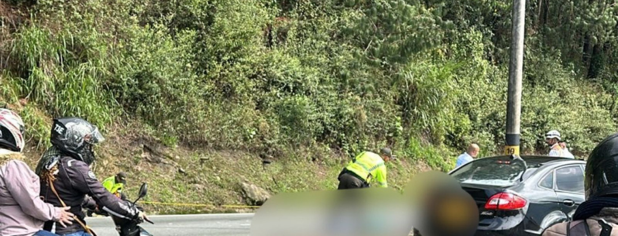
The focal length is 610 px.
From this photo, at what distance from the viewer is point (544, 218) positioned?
23.7ft

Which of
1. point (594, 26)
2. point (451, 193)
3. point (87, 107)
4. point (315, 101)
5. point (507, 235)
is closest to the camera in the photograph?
point (451, 193)

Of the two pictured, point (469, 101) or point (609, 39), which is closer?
point (469, 101)

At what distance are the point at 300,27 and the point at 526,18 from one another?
12155mm

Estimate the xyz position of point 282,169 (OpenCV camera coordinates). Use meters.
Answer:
(-0.67, 1.32, 15.60)

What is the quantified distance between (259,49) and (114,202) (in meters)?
13.0

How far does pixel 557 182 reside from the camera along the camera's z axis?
775cm

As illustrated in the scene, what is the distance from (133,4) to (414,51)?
7962 mm

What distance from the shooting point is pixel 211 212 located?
12.9 metres

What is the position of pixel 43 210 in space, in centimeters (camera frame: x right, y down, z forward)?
(-170, 59, 392)

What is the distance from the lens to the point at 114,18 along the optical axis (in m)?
15.0

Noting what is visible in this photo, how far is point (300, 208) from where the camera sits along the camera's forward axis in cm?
296

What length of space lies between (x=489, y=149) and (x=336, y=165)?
22.1 ft

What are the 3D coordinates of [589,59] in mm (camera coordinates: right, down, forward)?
(13128, -2747, 28656)

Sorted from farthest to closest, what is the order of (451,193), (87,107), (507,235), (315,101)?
(315,101) > (87,107) > (507,235) > (451,193)

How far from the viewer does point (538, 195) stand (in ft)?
24.2

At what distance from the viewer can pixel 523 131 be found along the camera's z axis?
21.8 meters

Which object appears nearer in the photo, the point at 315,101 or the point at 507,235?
the point at 507,235

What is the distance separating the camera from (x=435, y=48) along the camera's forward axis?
18953 millimetres

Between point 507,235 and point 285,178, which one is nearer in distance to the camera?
point 507,235

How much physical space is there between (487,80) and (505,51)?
274cm

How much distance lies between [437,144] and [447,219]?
1631 cm

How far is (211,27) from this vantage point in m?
16.3
